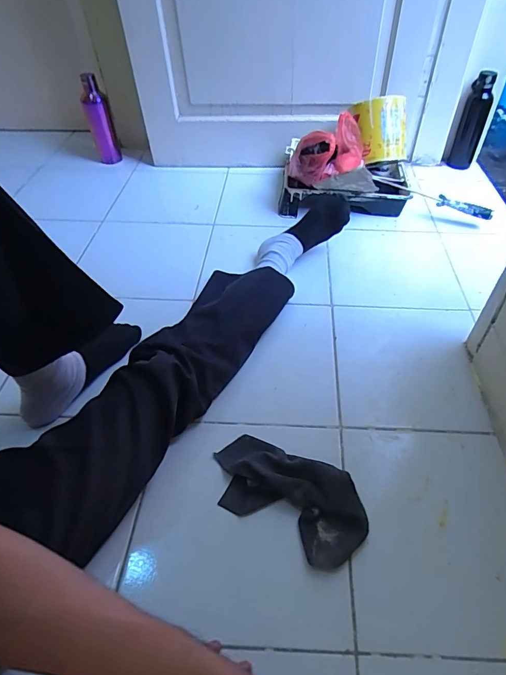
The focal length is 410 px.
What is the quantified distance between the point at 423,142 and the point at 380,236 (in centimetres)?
46.8

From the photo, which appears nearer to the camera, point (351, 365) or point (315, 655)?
point (315, 655)

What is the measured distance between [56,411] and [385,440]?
20.95 inches

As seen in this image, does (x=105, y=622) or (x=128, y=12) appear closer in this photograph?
(x=105, y=622)

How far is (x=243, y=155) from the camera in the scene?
4.140 ft

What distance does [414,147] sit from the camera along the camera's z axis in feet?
4.154

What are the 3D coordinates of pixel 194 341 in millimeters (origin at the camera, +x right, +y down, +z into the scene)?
(-93, 6, 673)

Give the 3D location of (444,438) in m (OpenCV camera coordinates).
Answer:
(0.314, 0.165, 0.643)

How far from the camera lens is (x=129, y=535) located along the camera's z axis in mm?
567

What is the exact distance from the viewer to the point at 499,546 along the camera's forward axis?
0.532 metres

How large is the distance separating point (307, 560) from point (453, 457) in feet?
0.917

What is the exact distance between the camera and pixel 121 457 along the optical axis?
556mm

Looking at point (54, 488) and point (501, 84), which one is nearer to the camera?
point (54, 488)

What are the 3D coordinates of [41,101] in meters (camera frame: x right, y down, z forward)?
(-0.651, -0.737, 1.314)

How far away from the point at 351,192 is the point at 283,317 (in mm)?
413

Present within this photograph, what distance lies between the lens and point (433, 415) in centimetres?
67.2

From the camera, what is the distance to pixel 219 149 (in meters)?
1.251

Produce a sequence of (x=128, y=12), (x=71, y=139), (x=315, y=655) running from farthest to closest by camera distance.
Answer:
(x=71, y=139), (x=128, y=12), (x=315, y=655)

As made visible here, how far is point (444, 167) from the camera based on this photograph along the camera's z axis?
1.294 m

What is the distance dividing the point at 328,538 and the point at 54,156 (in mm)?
1425

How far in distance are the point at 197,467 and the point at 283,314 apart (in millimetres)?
371

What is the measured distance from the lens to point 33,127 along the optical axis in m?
1.372

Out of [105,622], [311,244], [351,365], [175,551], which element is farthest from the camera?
[311,244]
